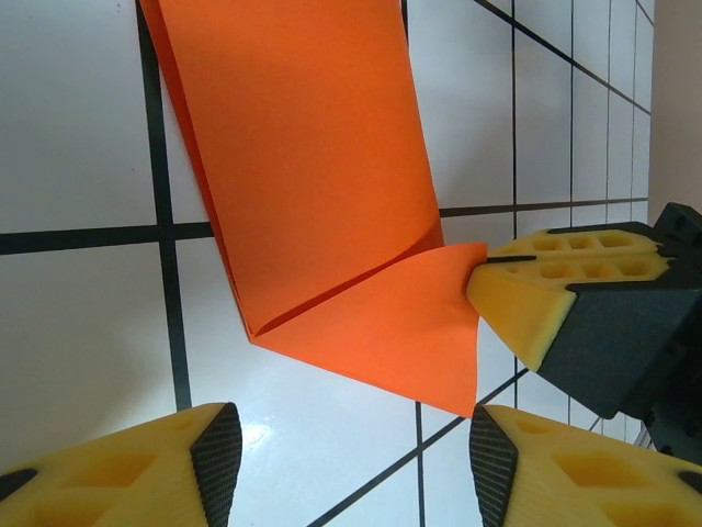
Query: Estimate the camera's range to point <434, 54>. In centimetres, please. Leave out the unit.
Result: 18.1
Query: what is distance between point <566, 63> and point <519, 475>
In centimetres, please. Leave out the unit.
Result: 31.1
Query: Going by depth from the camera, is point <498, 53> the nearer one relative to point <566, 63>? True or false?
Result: true
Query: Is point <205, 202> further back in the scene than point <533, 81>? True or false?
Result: false
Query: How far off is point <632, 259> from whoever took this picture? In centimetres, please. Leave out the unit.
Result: 15.0
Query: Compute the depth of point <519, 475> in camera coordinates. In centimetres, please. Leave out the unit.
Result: 6.9
